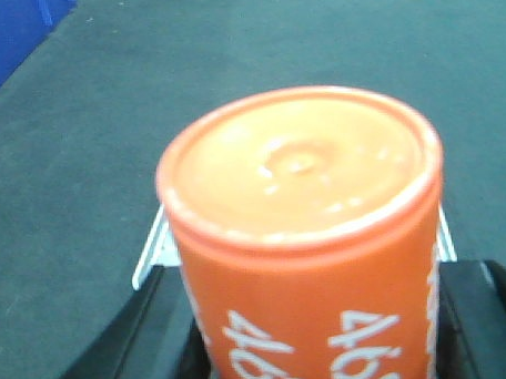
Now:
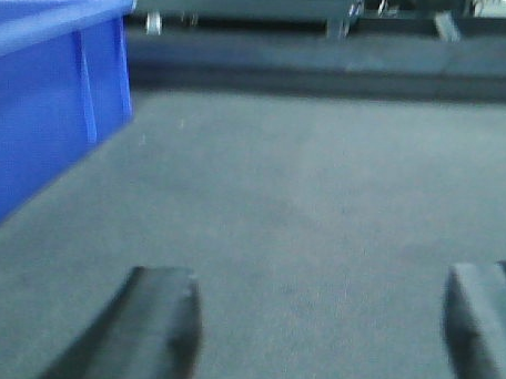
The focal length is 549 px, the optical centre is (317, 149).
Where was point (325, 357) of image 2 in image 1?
hidden
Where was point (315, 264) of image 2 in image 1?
[250, 90]
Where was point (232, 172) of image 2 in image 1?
[174, 36]
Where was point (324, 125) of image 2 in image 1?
out of view
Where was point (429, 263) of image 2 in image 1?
[332, 79]
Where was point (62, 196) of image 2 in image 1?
[38, 68]
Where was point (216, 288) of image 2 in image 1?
[180, 112]
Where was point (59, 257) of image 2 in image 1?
[54, 107]
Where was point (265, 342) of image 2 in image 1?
hidden
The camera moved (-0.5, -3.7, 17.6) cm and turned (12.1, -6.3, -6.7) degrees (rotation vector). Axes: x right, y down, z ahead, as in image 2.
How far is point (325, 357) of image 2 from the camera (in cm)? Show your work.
In image 1: hidden, so can't triangulate
Estimated depth ≈ 37.1 cm
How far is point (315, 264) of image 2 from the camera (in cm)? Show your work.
In image 1: (250, 90)
Lens distortion: small
Corrected for the turn = (250, 90) rotated by (-12.1, 6.3, 6.7) degrees = (311, 202)
Disparity in y = 202 − 264 = -62 px
Pixels from centre = 202 − 149 = 53 px
Depth = (focal length × move down − pixels from centre × move ahead) / disparity = (549 × (-3.7) − 53 × 17.6) / (-62) = (-2031.3 − 932.8) / (-62) = -2964.1 / (-62) = 47.8 cm
